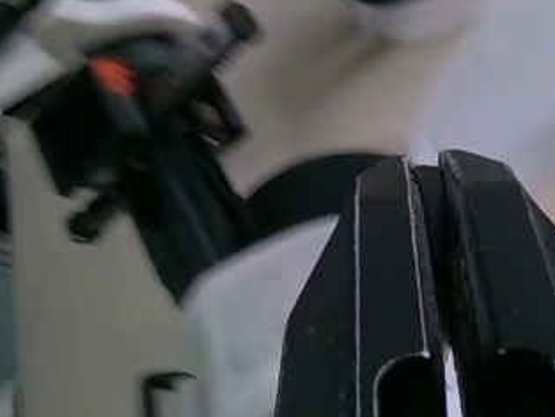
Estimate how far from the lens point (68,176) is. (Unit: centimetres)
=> Roughly 22.0 centimetres.
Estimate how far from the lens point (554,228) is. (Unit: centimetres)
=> Roughly 7.3 centimetres.
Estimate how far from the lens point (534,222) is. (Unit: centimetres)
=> Roughly 7.3 centimetres.
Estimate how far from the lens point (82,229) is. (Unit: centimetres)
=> Roughly 26.0 centimetres.
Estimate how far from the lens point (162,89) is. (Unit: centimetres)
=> Roughly 21.1 centimetres.
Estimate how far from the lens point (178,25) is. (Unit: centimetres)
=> Roughly 22.1 centimetres.
